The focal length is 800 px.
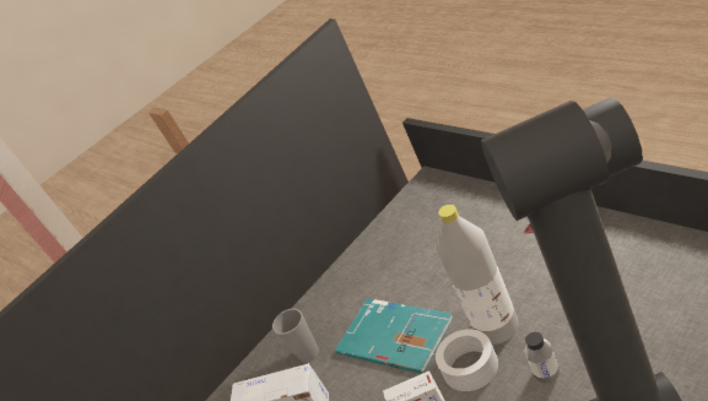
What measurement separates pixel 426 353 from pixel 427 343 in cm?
2.4

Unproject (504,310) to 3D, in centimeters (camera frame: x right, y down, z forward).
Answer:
(27.8, 20.3, 147.6)

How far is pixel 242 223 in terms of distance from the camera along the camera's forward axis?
1.816m

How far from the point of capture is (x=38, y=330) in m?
1.530

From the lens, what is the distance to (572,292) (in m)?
0.968

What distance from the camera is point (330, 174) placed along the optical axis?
1.973m

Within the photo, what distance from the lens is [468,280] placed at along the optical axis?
55.51 inches

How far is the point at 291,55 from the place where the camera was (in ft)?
5.995

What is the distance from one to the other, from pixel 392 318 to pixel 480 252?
33.9 centimetres

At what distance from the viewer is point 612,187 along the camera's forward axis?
1614mm

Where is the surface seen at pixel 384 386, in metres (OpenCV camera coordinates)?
(0.059, 0.360, 1.540)

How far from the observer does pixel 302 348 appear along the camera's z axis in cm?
163.7

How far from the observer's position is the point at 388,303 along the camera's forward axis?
1689 millimetres

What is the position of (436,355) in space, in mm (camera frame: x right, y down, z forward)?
(153, 288, 1487)

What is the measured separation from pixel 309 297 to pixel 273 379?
32.1cm
